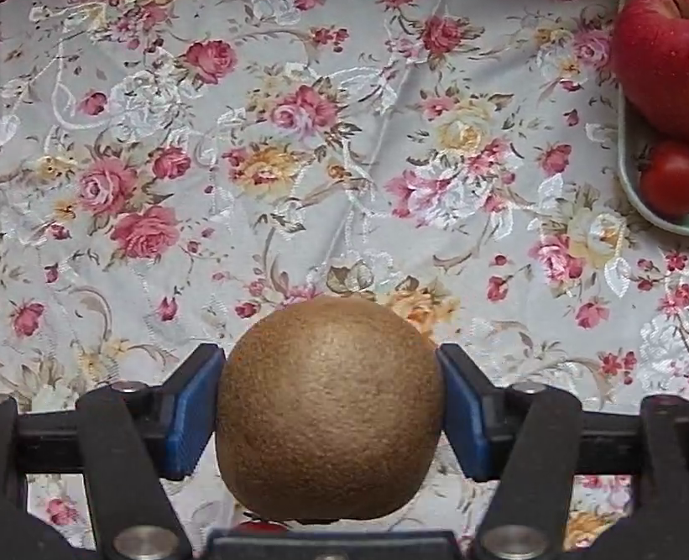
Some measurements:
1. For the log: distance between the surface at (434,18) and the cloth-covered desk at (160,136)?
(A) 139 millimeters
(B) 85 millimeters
A
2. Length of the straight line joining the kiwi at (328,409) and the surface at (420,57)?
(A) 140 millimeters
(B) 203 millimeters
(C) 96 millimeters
B
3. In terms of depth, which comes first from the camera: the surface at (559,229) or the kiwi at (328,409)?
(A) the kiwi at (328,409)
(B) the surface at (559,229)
A
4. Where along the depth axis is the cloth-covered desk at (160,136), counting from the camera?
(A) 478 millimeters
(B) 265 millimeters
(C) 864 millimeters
B
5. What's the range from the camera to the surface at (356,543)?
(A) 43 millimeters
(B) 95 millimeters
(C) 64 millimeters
C
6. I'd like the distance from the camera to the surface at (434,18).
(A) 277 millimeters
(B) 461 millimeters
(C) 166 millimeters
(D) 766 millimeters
A
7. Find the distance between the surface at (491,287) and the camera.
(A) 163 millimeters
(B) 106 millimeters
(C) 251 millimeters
C
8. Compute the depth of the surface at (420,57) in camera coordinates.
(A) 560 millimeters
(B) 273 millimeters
B
